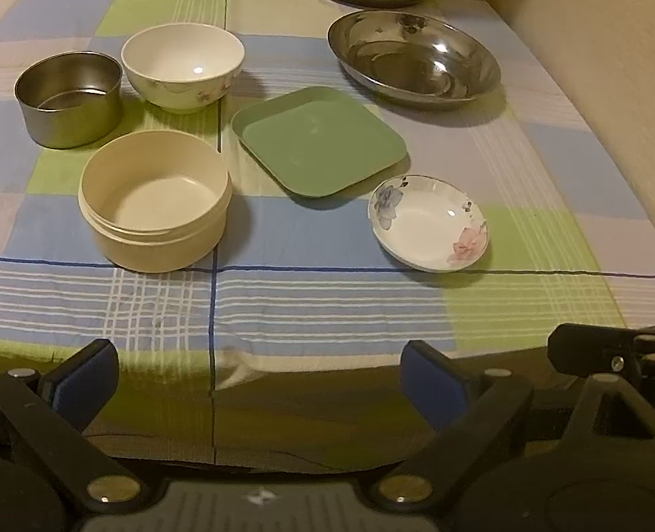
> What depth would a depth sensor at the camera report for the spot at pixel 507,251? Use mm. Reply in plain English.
Roughly 421 mm.
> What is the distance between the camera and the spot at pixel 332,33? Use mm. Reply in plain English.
Approximately 551 mm.
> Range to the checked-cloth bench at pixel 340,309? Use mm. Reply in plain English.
The depth is 364 mm.
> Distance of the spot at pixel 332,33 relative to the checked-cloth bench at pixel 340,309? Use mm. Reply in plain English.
360 mm or so.
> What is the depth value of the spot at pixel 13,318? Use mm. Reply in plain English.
About 314 mm from the camera.
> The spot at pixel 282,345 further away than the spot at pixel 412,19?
No.
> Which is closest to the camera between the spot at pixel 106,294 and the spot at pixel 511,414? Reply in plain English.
That would be the spot at pixel 511,414.
